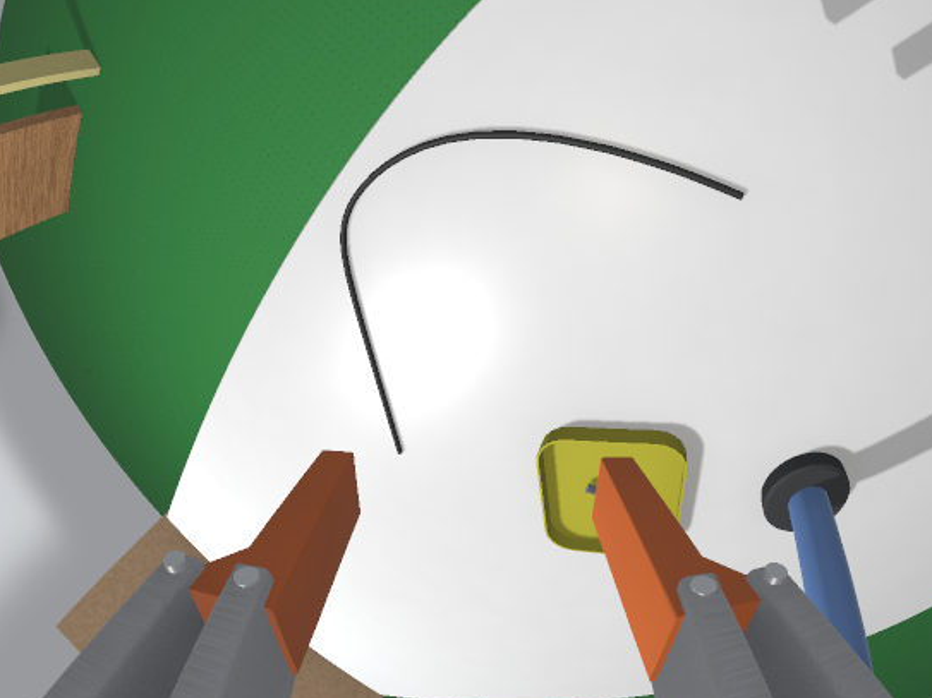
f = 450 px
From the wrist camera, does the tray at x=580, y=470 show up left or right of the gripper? right
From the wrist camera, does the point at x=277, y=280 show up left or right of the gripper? left
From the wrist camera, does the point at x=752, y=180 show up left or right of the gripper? right
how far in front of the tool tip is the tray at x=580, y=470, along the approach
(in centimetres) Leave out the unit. 27.0
